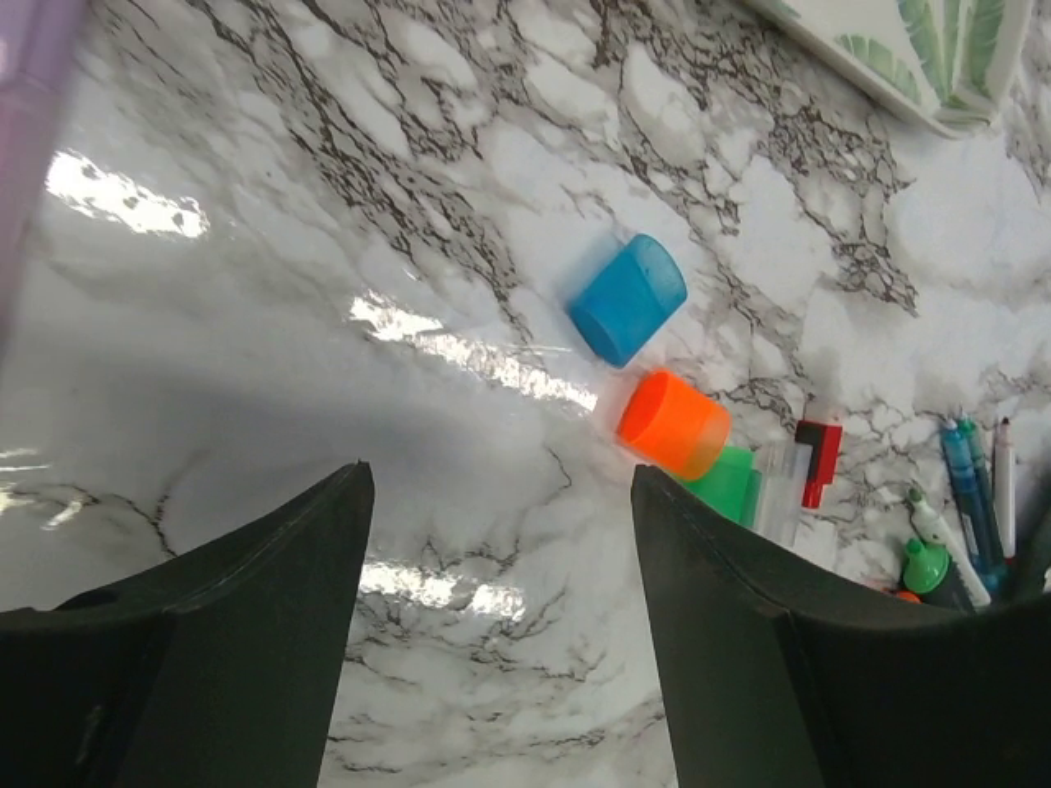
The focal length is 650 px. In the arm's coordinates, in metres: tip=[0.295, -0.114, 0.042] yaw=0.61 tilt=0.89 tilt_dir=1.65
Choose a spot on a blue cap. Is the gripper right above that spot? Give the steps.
Blue cap: at (641, 288)
Going straight down, the gripper lands at: (448, 458)
Gap right in the image ≈ 0.054 m
Gap up in the image ≈ 0.045 m
Image right, in the arm's axes = (cos(yaw), sin(yaw)) = (cos(0.61), sin(0.61)) = (0.820, 0.573)
Image up, in the arm's axes = (-sin(yaw), cos(yaw)) = (-0.573, 0.820)
Move = gap right × image right + gap up × image up = 0.054 × (0.820, 0.573) + 0.045 × (-0.573, 0.820) = (0.018, 0.068) m
Target = tip + move = (0.295, -0.114) + (0.018, 0.068) = (0.313, -0.046) m
Distance to move = √(0.018² + 0.068²) = 0.070 m
Lined up (within 0.02 m)? 0.070 ≥ 0.02, so no
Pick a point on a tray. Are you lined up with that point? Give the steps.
Tray: at (936, 61)
Going straight down, the gripper lands at: (448, 458)
Gap right in the image ≈ 0.212 m
Gap up in the image ≈ 0.138 m
Image right, in the arm's axes = (cos(yaw), sin(yaw)) = (cos(0.61), sin(0.61)) = (0.820, 0.573)
Image up, in the arm's axes = (-sin(yaw), cos(yaw)) = (-0.573, 0.820)
Move = gap right × image right + gap up × image up = 0.212 × (0.820, 0.573) + 0.138 × (-0.573, 0.820) = (0.095, 0.235) m
Target = tip + move = (0.295, -0.114) + (0.095, 0.235) = (0.390, 0.121) m
Distance to move = √(0.095² + 0.235²) = 0.253 m
Lined up (within 0.02 m)? 0.253 ≥ 0.02, so no
